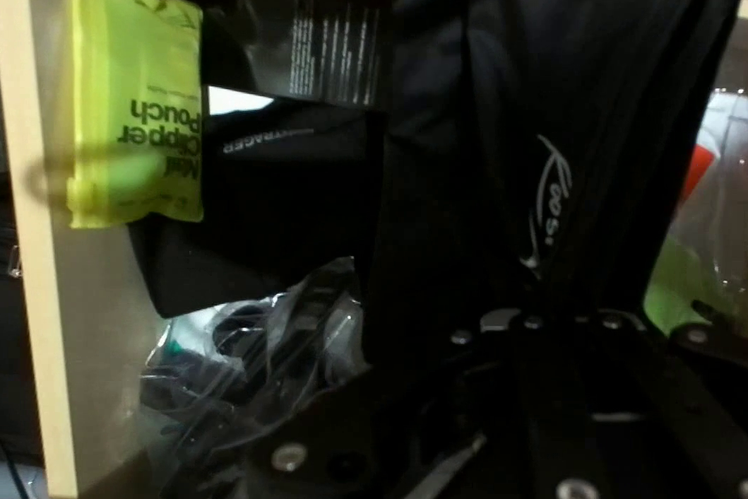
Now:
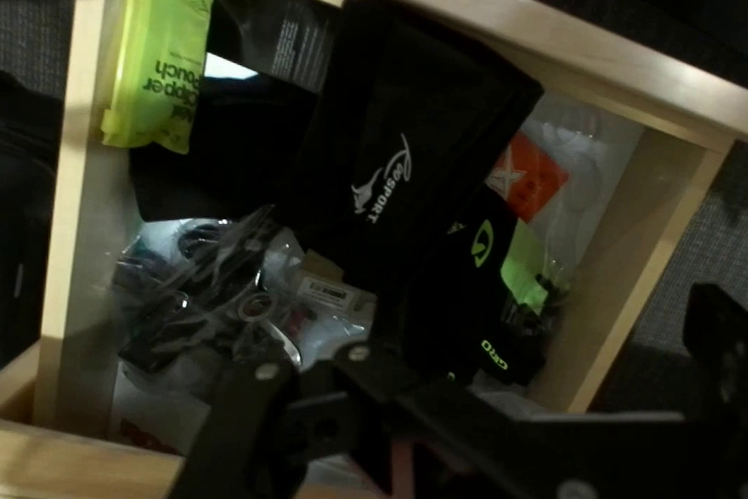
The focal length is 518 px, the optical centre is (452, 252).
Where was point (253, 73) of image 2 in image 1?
[268, 100]
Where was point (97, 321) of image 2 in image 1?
[128, 456]
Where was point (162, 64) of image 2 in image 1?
[140, 104]
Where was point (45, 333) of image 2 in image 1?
[54, 493]
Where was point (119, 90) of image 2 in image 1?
[82, 148]
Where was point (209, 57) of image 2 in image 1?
[209, 91]
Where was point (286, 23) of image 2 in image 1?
[297, 23]
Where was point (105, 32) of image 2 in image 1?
[45, 69]
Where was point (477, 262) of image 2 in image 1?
hidden
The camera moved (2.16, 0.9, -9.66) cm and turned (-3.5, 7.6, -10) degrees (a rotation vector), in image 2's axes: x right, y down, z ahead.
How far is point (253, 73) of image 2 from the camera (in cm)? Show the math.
In image 1: (268, 100)
Lens distortion: small
Without the rotation = (268, 100) rotated by (3.5, -7.6, 10) degrees = (217, 17)
Parallax in y = 17 - 73 = -56 px
Pixels from centre = 17 - 252 = -235 px
Depth = (focal length × move down - pixels from centre × move ahead) / parallax = (518 × 0.9 - (-235) × (-9.66)) / (-56) = (466.2 - 2270.1) / (-56) = -1803.9 / (-56) = 32.2 cm
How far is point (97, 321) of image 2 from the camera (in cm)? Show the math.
In image 1: (128, 456)
Lens distortion: small
Without the rotation = (128, 456) rotated by (3.5, -7.6, 10) degrees = (-1, 369)
Parallax in x = -1 - 97 = -98 px
Pixels from centre = -1 - 452 = -453 px
Depth = (focal length × move right - pixels from centre × move ahead) / parallax = (518 × 2.16 - (-453) × (-9.66)) / (-98) = (1118.88 - 4375.98) / (-98) = -3257.1 / (-98) = 33.2 cm
